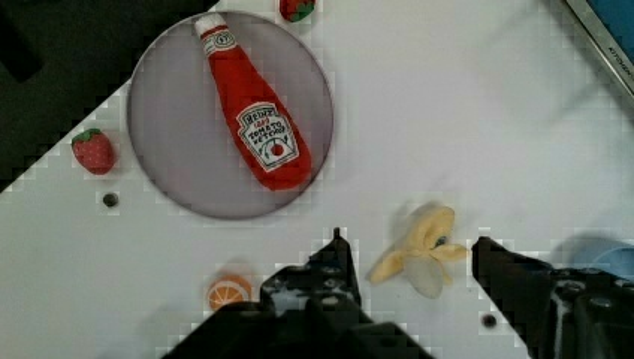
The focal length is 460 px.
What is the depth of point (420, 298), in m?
0.567
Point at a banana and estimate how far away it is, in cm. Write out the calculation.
Location: (417, 250)
Edge pixels: (406, 240), (450, 283)
Apparent span = √((450 − 406)² + (283 − 240)²) = 62 px
Physical span ≈ 7.6 cm
Depth = focal length × physical span / apparent span = 460 × 7.6 / 62 = 56.4 cm
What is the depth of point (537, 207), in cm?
57.6
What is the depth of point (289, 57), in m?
0.558
